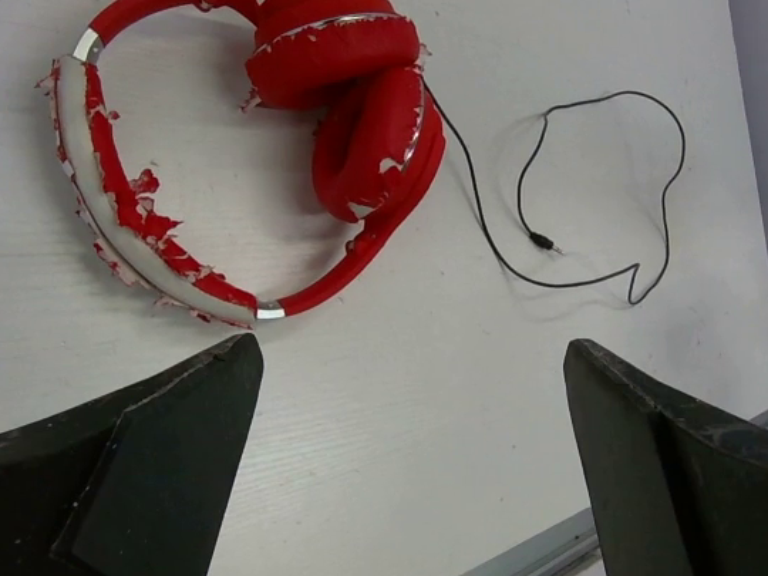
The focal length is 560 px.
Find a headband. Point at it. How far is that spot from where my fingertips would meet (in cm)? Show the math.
Where the fingertips would meet: pixel (410, 349), depth ≈ 14.9 cm
Headband: pixel (121, 218), depth ≈ 23.3 cm
Ahead = object depth - fingertip depth = 23.3 - 14.9 = 8.4 cm
Right of the fingertips ≈ -12.4 cm
Down from the fingertips ≈ -4.6 cm
Straight-line distance = sqrt(ahead^2 + right^2 + down^2) = sqrt(8.4^2 + (-12.4)^2 + (-4.6)^2) = 15.7 cm
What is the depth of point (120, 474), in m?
0.086
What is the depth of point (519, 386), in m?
0.421
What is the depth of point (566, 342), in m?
0.461
